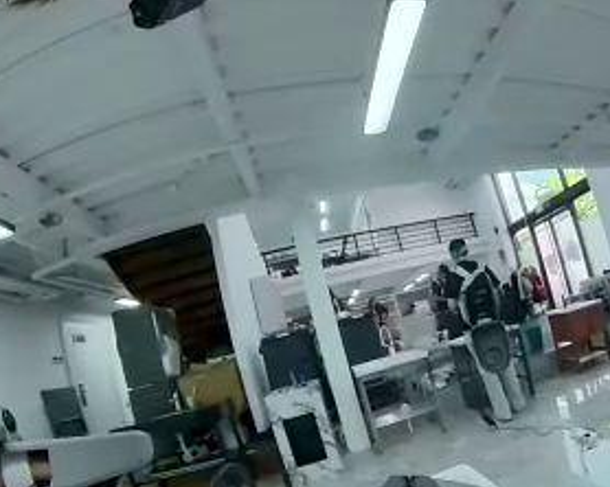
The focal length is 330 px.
(1) Is point <514, 376> at a shallower depth than point <132, 262>?
Solution: Yes
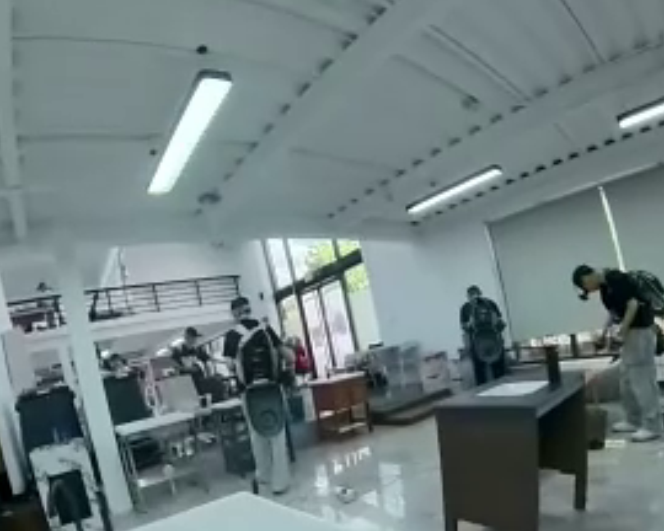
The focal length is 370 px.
(2) Is point <161, 133> at a shallower depth than point <424, 185>?
Solution: Yes
